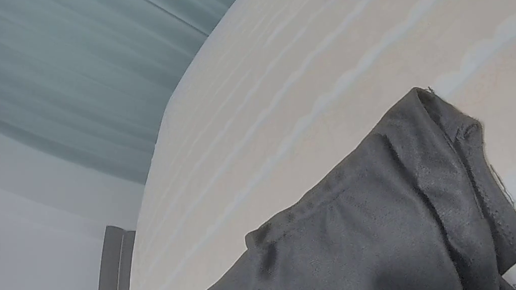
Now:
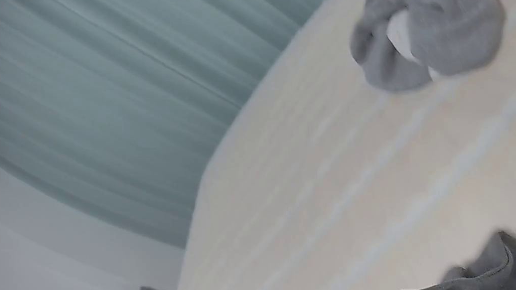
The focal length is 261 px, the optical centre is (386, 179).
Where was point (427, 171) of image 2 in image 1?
[359, 49]
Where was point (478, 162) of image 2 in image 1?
[404, 35]
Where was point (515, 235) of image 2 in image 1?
[425, 89]
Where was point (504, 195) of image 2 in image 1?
[422, 59]
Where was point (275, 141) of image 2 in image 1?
[235, 55]
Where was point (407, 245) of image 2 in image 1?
[330, 114]
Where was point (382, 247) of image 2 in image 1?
[309, 121]
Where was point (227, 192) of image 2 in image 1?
[187, 112]
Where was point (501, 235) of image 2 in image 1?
[413, 90]
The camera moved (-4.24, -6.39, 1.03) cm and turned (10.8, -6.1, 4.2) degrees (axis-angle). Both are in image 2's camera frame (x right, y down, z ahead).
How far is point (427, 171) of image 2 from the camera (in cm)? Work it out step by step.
Same point in image 1: (359, 49)
Lens distortion: too large to triangulate
Depth ≈ 22.5 cm
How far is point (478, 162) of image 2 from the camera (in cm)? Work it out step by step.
Same point in image 1: (404, 35)
Lens distortion: too large to triangulate
Depth ≈ 19.4 cm
